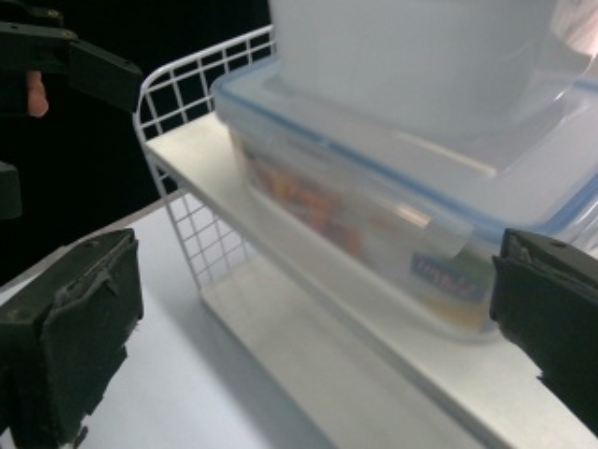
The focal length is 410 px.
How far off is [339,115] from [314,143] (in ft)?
0.079

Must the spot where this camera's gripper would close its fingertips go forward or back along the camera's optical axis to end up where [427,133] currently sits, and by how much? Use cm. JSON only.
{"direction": "forward", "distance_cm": 6.0}

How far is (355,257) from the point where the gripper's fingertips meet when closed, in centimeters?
9.3

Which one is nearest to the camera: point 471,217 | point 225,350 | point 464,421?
point 471,217

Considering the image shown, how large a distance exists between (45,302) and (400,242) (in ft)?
0.436

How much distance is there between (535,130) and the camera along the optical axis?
166 millimetres

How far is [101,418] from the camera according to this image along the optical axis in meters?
0.365

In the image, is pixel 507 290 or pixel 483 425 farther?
pixel 483 425

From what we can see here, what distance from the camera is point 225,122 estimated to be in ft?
0.732

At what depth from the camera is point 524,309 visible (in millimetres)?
85

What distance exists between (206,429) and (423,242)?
0.292 meters

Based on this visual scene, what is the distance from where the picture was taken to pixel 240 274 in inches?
18.10

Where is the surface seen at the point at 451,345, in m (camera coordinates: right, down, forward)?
(0.063, 0.050, 0.171)

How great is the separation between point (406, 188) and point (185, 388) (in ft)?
1.057

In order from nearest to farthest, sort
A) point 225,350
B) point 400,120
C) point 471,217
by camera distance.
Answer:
1. point 471,217
2. point 400,120
3. point 225,350

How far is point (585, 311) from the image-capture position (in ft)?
0.232

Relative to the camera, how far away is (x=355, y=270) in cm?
20.4

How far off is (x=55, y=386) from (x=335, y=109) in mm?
164

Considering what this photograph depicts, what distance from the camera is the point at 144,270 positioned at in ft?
1.636

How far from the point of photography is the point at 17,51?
0.601 feet

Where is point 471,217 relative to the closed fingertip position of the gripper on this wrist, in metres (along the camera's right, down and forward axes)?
(0.051, -0.009, 0.020)

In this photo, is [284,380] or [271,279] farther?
[271,279]

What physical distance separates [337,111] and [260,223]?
0.081m

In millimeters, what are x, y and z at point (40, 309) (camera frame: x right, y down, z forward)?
(-40, 13, 61)

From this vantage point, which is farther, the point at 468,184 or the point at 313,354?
the point at 313,354

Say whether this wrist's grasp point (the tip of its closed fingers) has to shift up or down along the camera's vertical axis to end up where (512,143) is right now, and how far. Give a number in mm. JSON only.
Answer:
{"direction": "up", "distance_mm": 38}

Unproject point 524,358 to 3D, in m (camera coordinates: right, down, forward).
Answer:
(0.089, 0.053, 0.164)
